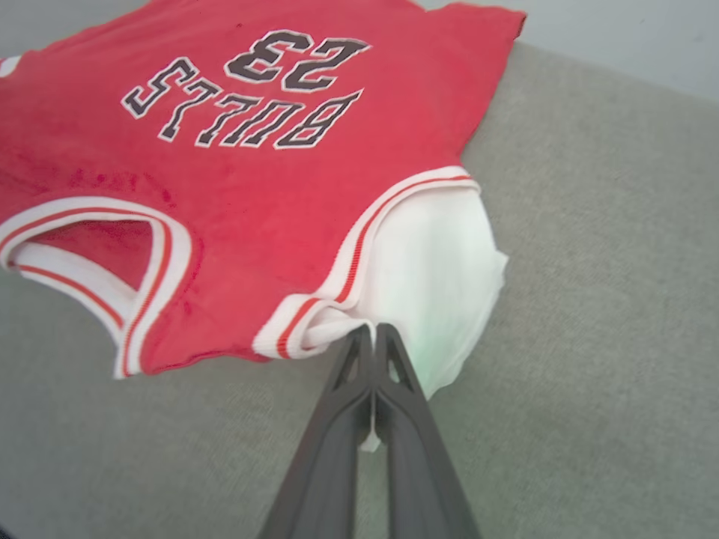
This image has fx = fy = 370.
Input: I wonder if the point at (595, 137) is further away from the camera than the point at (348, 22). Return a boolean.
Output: false
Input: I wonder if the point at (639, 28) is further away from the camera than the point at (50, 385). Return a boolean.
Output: true
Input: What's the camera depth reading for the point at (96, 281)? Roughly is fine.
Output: approx. 196 millimeters
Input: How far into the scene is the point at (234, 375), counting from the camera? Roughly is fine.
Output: approx. 213 millimeters
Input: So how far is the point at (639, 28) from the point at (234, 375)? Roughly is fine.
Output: approx. 559 millimeters
